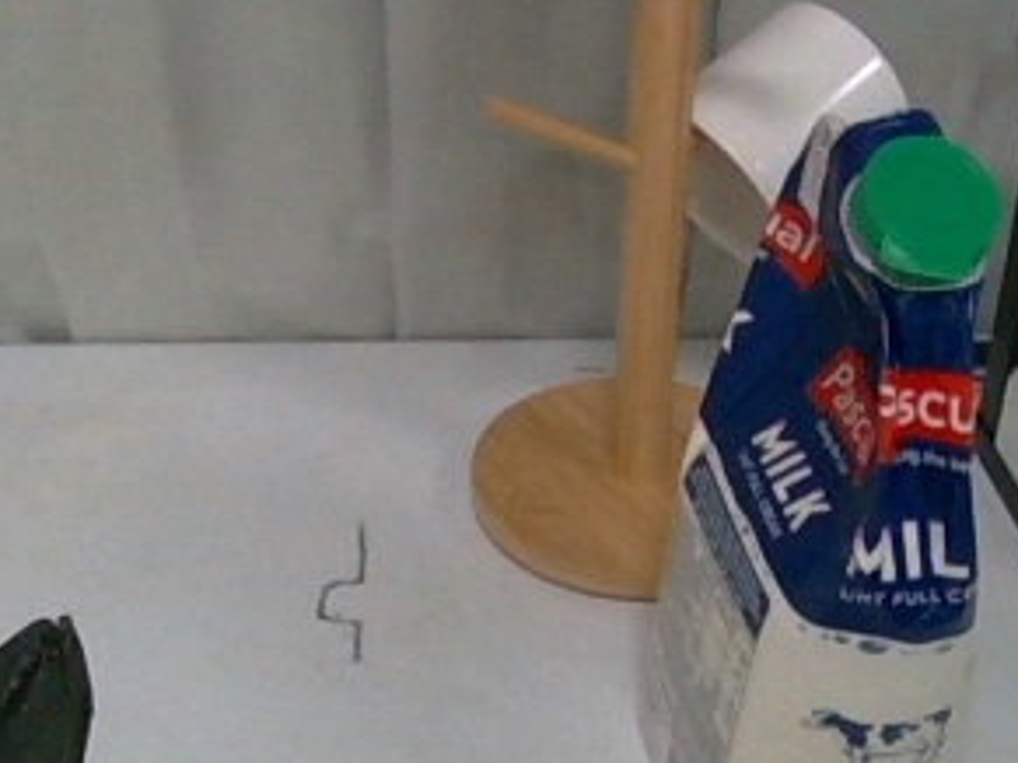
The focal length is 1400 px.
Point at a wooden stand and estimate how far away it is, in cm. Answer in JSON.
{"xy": [578, 460], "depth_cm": 52.1}
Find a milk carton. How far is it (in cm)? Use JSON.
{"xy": [802, 719], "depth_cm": 32.4}
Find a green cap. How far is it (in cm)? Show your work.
Location: (928, 204)
Opposite edges: (862, 177), (987, 240)
Apparent size = √((987 - 862)² + (240 - 177)²) = 140 px
Physical size ≈ 2.8 cm
Distance from the camera = focal length · physical size / apparent size = 1400 · 2.8 / 140 = 28.0 cm
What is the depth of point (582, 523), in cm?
49.1
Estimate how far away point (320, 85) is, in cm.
53.6
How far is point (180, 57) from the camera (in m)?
0.523
